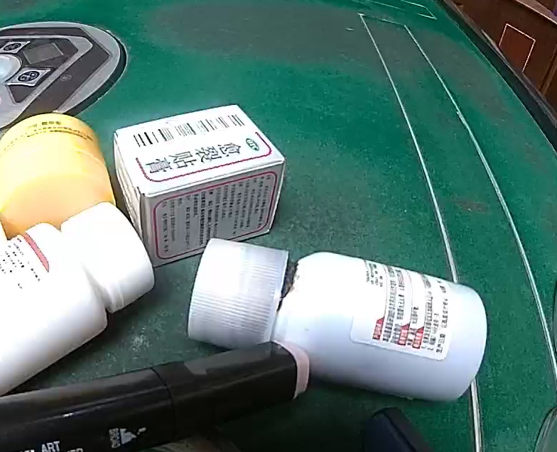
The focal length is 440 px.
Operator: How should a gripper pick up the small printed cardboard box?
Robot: Grip it gently on two opposite sides so the cardboard isn't crushed.
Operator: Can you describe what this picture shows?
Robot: White plastic bottles, an orange-yellow container, a small printed box and a black marker sit close together on a green table surface with white lines.
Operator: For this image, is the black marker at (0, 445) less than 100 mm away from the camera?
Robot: Yes
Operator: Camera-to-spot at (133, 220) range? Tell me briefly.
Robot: About 133 mm.
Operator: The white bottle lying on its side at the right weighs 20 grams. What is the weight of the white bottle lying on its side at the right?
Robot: It weighs 20 grams.
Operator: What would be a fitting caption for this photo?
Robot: Bottles, a small box and a marker gathered on a green tabletop.
